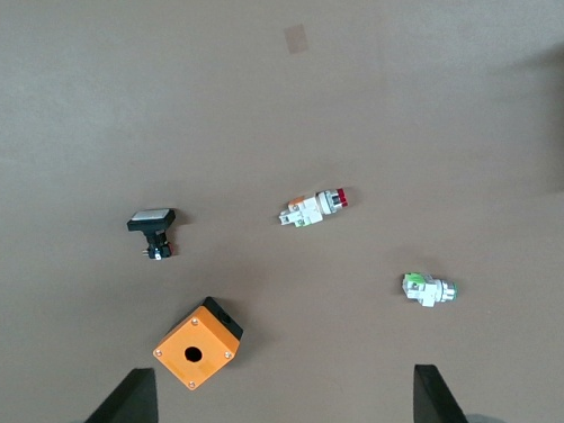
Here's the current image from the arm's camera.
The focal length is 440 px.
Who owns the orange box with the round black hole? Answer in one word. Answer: Unknown
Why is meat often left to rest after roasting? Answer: Resting lets the juices settle back through the meat so fewer run out when it is cut.
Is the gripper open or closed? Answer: The gripper is open, with its two fingers spread well apart.
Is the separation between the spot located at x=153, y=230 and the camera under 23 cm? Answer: no
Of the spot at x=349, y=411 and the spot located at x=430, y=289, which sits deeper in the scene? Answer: the spot at x=349, y=411
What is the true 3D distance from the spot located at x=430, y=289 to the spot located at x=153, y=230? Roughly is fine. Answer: about 35 cm
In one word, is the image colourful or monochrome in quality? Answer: Colourful
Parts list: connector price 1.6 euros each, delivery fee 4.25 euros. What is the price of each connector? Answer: 1.6 euros each
